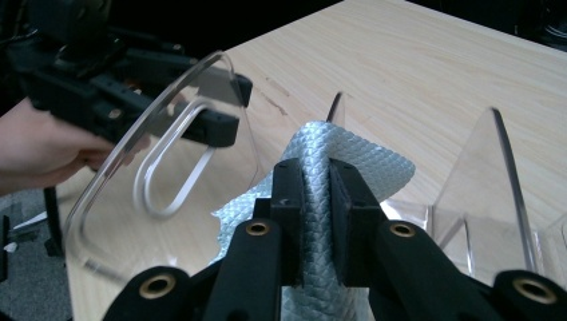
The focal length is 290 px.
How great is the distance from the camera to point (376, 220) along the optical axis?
7.0 centimetres

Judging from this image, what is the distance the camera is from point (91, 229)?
0.280 meters

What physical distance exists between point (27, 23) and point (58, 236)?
218 mm

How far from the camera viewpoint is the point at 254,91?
395 mm

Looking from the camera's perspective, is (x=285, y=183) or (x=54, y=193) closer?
(x=285, y=183)

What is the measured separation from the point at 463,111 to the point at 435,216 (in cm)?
14.7

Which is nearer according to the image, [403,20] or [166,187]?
[166,187]

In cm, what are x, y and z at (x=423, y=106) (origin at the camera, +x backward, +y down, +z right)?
(-33.8, -6.3, 16.3)

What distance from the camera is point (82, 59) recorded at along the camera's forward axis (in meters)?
0.174

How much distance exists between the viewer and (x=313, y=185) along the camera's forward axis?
94 mm

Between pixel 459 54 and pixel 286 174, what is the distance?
41.8cm

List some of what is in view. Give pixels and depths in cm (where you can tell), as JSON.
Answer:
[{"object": "slotted end panel", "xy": [167, 166], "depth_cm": 32.2}, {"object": "cloth", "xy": [355, 161]}]

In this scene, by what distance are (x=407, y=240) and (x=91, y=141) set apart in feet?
0.633

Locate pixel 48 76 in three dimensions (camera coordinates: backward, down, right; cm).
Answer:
(-15.7, -4.6, -12.8)

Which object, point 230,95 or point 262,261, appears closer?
point 262,261

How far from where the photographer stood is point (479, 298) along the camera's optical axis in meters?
0.047

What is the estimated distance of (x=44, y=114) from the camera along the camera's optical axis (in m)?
0.178

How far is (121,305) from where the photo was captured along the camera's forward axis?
5.0cm
